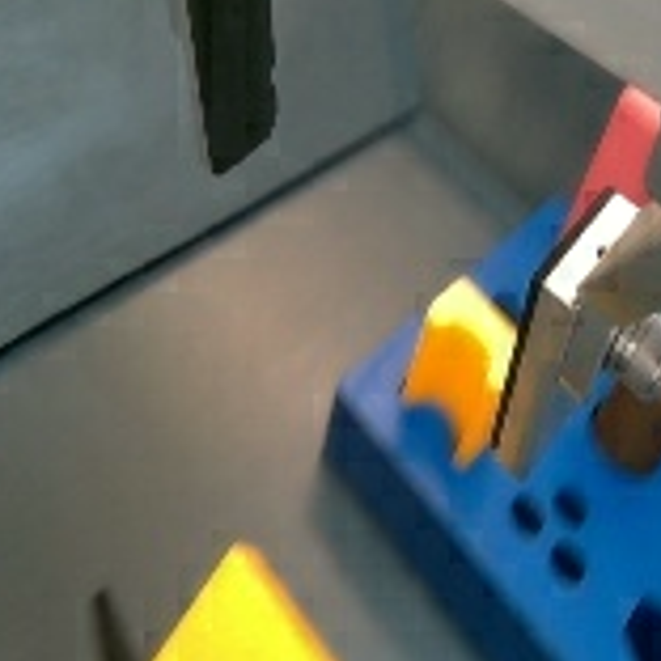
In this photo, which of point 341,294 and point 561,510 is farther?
point 341,294

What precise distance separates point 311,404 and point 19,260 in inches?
7.29

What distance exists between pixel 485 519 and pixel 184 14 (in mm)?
249

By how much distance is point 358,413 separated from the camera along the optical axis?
1.163 feet

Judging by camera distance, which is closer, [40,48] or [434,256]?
[40,48]

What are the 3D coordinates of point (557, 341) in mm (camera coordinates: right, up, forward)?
(40, -1, 116)

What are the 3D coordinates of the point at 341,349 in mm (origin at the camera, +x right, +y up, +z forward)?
(7, -10, 442)

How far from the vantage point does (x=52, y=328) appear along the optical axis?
40.7 centimetres

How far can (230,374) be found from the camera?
0.41m

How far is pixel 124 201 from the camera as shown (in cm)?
43.3

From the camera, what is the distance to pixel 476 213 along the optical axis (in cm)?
54.6

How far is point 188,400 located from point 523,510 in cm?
19.9

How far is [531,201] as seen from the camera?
0.56m

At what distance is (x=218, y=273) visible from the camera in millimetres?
458

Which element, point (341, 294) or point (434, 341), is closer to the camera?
point (434, 341)

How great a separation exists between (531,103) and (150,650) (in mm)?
419

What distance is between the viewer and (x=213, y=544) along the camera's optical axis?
0.35 metres

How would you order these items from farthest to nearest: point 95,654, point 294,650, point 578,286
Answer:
point 95,654 → point 294,650 → point 578,286

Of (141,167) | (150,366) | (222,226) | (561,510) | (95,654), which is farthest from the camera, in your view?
(222,226)

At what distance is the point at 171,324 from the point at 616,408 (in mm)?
270

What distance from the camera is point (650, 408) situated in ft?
1.11

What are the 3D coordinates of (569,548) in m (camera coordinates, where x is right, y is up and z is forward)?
(0.123, -0.084, 0.334)

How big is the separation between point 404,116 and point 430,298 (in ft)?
0.55
